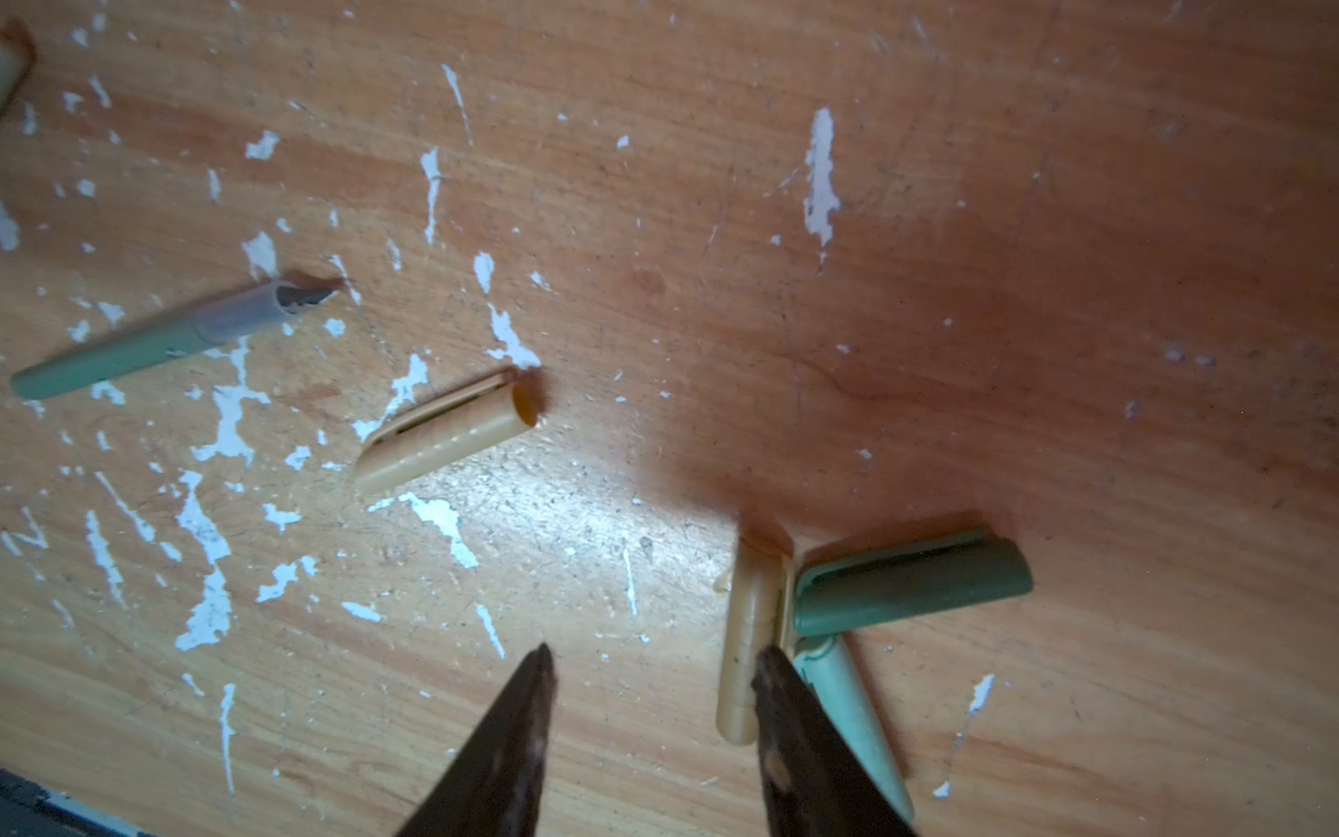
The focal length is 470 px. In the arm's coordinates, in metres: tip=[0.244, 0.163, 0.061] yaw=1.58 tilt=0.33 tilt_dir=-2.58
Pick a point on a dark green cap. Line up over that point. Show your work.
Dark green cap: at (912, 583)
Where the gripper would land: (677, 555)
Gap right in the picture ≈ 0.062 m
Gap up in the picture ≈ 0.002 m
Picture right, in the arm's axes = (cos(yaw), sin(yaw)) = (cos(1.58), sin(1.58)) = (-0.009, 1.000)
Picture up, in the arm's axes = (-sin(yaw), cos(yaw)) = (-1.000, -0.009)
Move = gap right · picture right + gap up · picture up = 0.062 · (-0.009, 1.000) + 0.002 · (-1.000, -0.009) = (-0.003, 0.062) m
Target = tip + move = (0.244, 0.163) + (-0.003, 0.062) = (0.241, 0.225) m
Distance to move = √((-0.003)² + 0.062²) = 0.062 m
Lined up before moving (within 0.02 m)? 0.062 ≥ 0.02, so no
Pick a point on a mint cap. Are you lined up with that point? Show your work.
Mint cap: at (848, 710)
Where the gripper would land: (677, 555)
Gap right in the picture ≈ 0.050 m
Gap up in the picture ≈ -0.035 m
Picture right, in the arm's axes = (cos(yaw), sin(yaw)) = (cos(1.58), sin(1.58)) = (-0.009, 1.000)
Picture up, in the arm's axes = (-sin(yaw), cos(yaw)) = (-1.000, -0.009)
Move = gap right · picture right + gap up · picture up = 0.050 · (-0.009, 1.000) + (-0.035) · (-1.000, -0.009) = (0.035, 0.050) m
Target = tip + move = (0.244, 0.163) + (0.035, 0.050) = (0.279, 0.213) m
Distance to move = √(0.035² + 0.050²) = 0.061 m
Lined up (within 0.02 m)? 0.061 ≥ 0.02, so no
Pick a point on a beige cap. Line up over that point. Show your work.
Beige cap: at (747, 637)
Where the gripper would land: (677, 555)
Gap right in the picture ≈ 0.021 m
Gap up in the picture ≈ -0.017 m
Picture right, in the arm's axes = (cos(yaw), sin(yaw)) = (cos(1.58), sin(1.58)) = (-0.009, 1.000)
Picture up, in the arm's axes = (-sin(yaw), cos(yaw)) = (-1.000, -0.009)
Move = gap right · picture right + gap up · picture up = 0.021 · (-0.009, 1.000) + (-0.017) · (-1.000, -0.009) = (0.017, 0.021) m
Target = tip + move = (0.244, 0.163) + (0.017, 0.021) = (0.261, 0.184) m
Distance to move = √(0.017² + 0.021²) = 0.027 m
Lined up before moving (within 0.02 m)? 0.027 ≥ 0.02, so no
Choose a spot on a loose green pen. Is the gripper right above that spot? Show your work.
Loose green pen: at (166, 340)
Where the gripper would land: (677, 555)
Gap right in the picture ≈ -0.152 m
Gap up in the picture ≈ 0.059 m
Picture right, in the arm's axes = (cos(yaw), sin(yaw)) = (cos(1.58), sin(1.58)) = (-0.009, 1.000)
Picture up, in the arm's axes = (-sin(yaw), cos(yaw)) = (-1.000, -0.009)
Move = gap right · picture right + gap up · picture up = -0.152 · (-0.009, 1.000) + 0.059 · (-1.000, -0.009) = (-0.058, -0.153) m
Target = tip + move = (0.244, 0.163) + (-0.058, -0.153) = (0.186, 0.010) m
Distance to move = √((-0.058)² + (-0.153)²) = 0.164 m
Lined up (within 0.02 m)? 0.164 ≥ 0.02, so no
